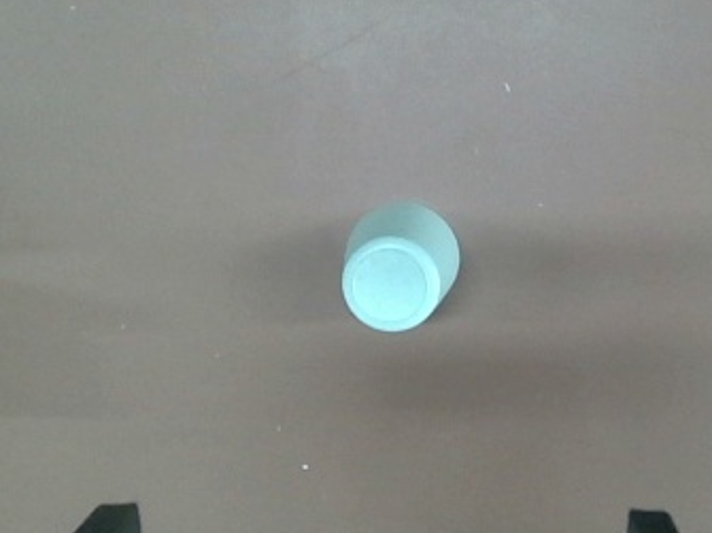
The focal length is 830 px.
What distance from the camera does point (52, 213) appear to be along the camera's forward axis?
583 mm

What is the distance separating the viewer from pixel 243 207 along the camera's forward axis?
56.3 centimetres

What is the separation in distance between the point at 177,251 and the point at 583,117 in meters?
0.287

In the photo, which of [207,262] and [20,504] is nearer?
[207,262]

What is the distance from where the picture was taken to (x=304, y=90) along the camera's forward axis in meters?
0.541

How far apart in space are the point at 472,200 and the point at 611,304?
117 mm

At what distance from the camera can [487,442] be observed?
57.5cm

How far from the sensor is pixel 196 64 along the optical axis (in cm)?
54.7

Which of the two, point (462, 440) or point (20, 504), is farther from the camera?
point (20, 504)

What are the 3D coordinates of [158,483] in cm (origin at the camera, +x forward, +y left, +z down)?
(61.5, 14.0, 15.5)

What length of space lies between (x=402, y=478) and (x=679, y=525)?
0.653ft

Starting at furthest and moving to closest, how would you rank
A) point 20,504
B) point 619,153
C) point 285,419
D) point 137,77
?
1. point 20,504
2. point 285,419
3. point 137,77
4. point 619,153

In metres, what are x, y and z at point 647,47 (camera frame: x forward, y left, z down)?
(0.504, -0.186, -0.140)

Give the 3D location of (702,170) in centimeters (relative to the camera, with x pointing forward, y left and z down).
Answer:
(51.5, -22.7, -6.3)

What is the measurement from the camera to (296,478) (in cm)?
60.0

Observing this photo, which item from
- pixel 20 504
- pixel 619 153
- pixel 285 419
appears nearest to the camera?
pixel 619 153

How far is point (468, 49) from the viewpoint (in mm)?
520

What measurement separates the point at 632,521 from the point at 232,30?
0.464m

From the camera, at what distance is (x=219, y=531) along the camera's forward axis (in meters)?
0.617

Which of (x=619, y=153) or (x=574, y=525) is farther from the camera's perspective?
(x=574, y=525)

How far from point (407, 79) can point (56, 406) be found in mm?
339

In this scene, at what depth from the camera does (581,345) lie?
1.807ft

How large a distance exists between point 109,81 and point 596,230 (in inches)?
13.25
